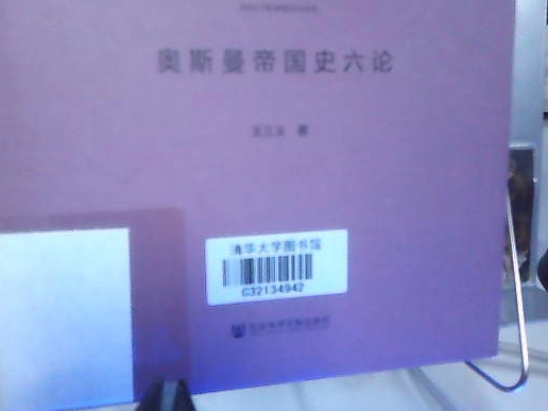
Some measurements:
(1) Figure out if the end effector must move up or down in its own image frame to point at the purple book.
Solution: up
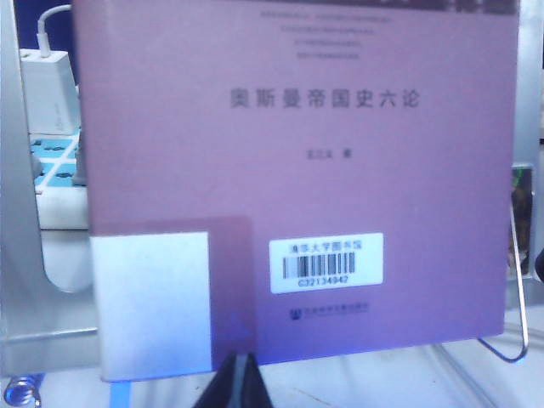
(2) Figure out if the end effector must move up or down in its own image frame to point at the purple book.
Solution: up
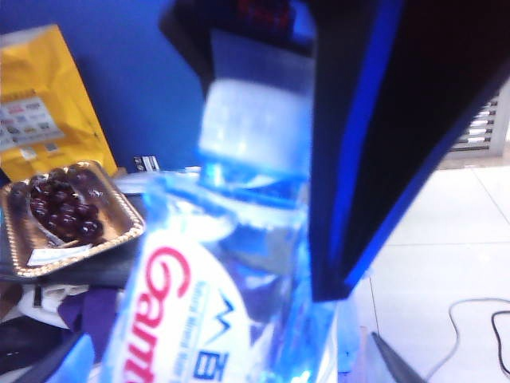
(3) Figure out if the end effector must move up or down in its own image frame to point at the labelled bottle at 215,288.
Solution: up
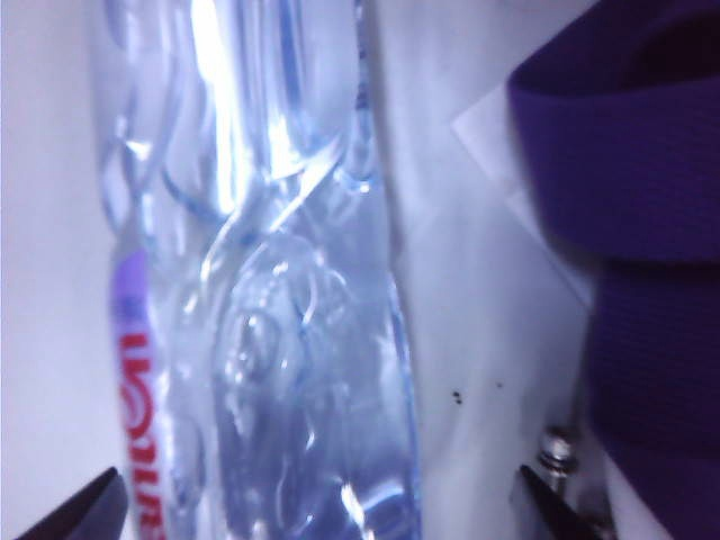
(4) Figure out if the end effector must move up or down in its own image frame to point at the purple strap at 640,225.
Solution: up
